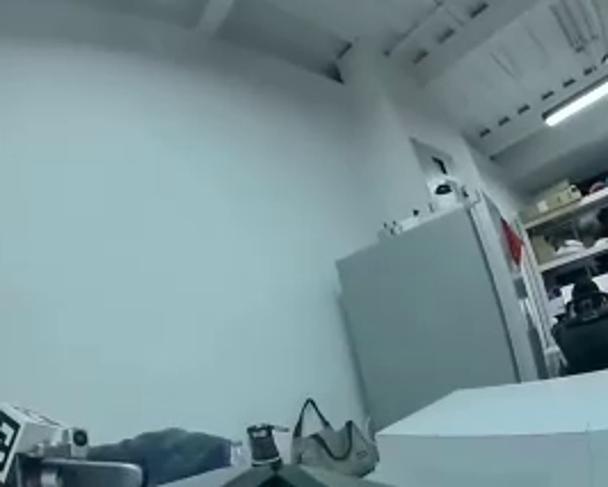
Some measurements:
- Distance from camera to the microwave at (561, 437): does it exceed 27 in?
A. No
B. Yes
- A
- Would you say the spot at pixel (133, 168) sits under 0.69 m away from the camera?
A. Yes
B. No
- B
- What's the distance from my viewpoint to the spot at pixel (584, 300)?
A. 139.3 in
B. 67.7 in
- B
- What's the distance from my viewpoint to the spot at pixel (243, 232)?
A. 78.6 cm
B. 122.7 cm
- B
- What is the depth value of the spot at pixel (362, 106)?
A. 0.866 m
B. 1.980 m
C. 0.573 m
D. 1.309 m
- B
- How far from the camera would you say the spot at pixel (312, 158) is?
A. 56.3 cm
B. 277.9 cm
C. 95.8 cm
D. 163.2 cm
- D
